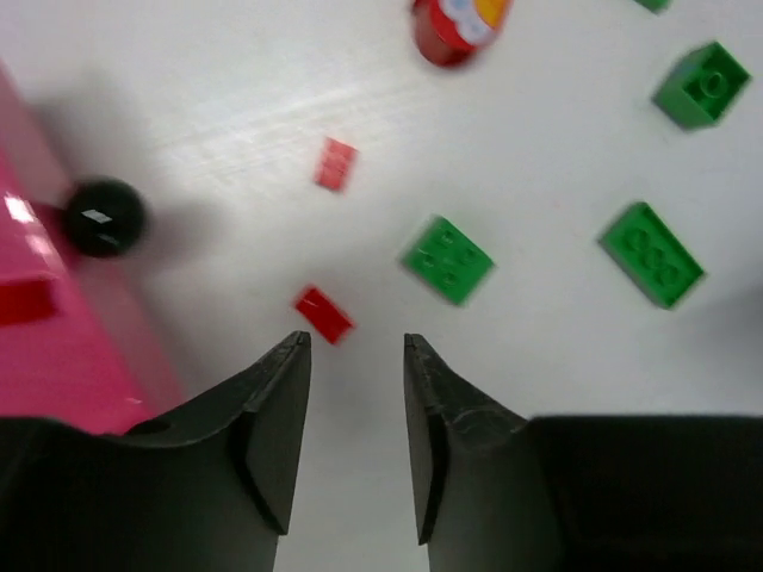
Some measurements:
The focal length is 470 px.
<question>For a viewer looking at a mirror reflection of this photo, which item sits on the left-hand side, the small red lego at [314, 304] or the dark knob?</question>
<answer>The small red lego.</answer>
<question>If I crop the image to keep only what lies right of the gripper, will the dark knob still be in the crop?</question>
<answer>No.</answer>
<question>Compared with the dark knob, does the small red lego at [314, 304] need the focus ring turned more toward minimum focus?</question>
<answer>No.</answer>
